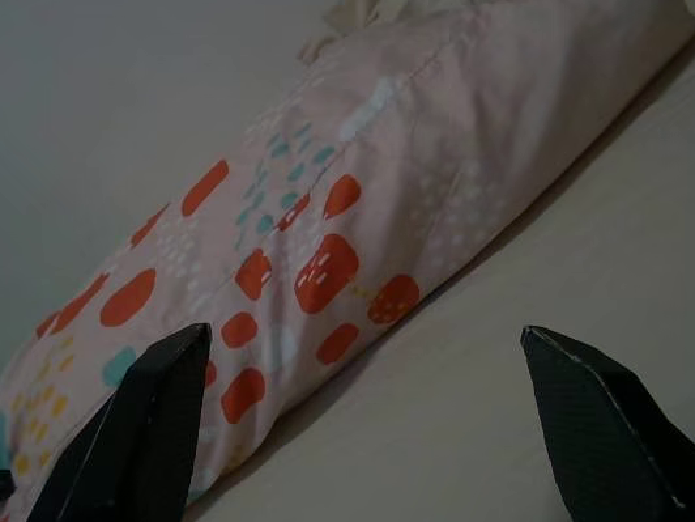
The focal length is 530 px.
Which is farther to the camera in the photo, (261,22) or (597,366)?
(261,22)

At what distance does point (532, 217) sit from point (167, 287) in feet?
0.794

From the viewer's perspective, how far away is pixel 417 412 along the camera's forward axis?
275mm

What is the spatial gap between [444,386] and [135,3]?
2.807 ft

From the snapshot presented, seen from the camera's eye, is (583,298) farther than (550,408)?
Yes

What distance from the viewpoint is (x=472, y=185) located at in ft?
0.991

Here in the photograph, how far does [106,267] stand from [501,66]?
0.396 m

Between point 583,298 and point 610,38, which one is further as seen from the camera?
point 610,38

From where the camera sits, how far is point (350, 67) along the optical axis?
0.395m

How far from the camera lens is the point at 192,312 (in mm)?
336

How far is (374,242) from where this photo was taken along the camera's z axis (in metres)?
0.304

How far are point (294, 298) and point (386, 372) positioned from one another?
6.8 cm

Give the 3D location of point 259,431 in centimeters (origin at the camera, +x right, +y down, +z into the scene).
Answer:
(-5.4, 10.4, 32.4)

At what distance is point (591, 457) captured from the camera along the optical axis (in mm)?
85

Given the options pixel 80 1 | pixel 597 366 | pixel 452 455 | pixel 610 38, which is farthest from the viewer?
pixel 80 1

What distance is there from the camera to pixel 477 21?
318mm

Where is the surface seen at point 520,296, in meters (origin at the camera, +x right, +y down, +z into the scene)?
(0.088, 0.018, 0.276)

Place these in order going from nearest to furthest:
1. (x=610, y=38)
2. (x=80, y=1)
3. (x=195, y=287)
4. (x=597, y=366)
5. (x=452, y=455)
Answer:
(x=597, y=366) → (x=452, y=455) → (x=610, y=38) → (x=195, y=287) → (x=80, y=1)

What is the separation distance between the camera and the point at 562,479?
0.314 feet

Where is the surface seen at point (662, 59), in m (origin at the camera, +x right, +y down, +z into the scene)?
(0.174, -0.111, 0.305)

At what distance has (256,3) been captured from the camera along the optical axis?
885 millimetres

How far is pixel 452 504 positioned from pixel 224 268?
197 mm

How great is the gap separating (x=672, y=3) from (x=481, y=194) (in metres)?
0.137
